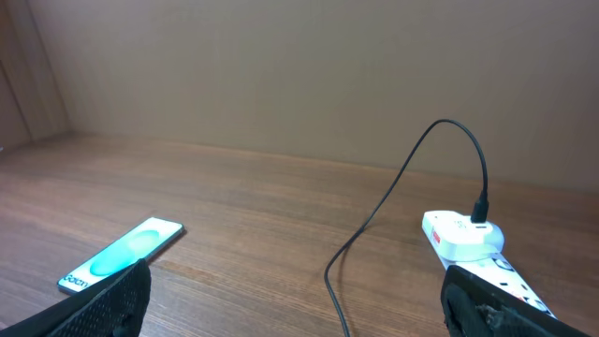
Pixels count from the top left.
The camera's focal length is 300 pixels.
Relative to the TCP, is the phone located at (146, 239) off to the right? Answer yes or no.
No.
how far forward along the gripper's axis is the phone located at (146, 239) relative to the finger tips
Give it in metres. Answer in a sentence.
Ignoring sideways offset, the phone located at (146, 239) is ahead of the fingertips along the approach axis by 0.260 metres.
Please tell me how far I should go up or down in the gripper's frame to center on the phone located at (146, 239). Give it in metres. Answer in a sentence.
The TCP, moving up or down in the tool frame to center on the phone located at (146, 239), needs to go 0.187 metres down.
